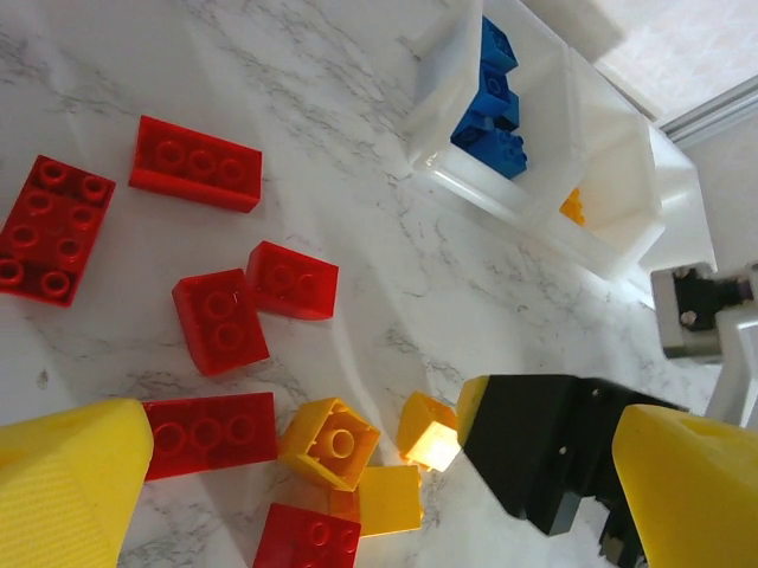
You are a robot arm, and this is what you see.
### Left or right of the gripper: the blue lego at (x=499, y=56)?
My answer: right.

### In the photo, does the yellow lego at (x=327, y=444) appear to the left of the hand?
yes

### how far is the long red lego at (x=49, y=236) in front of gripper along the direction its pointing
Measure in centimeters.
10.7 centimeters along the approach axis.

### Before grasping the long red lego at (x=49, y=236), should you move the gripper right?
no

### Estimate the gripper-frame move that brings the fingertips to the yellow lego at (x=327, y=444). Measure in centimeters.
Go 2.6 centimeters left, 10.0 centimeters down and 8.2 centimeters forward.

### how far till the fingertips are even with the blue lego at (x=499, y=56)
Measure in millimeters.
Approximately 342 millimeters.

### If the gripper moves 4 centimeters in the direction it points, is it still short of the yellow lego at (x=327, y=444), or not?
yes

